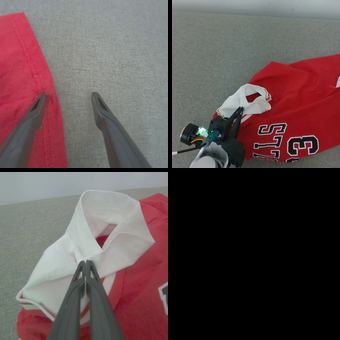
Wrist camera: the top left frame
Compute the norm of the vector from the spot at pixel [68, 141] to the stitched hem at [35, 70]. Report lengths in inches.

3.0 in

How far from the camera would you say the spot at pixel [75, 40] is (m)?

0.135 m

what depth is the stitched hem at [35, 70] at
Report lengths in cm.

11.2 cm

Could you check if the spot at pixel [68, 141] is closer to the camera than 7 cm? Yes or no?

no

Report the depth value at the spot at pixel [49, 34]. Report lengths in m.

0.129 m

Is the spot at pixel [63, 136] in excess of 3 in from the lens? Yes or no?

yes

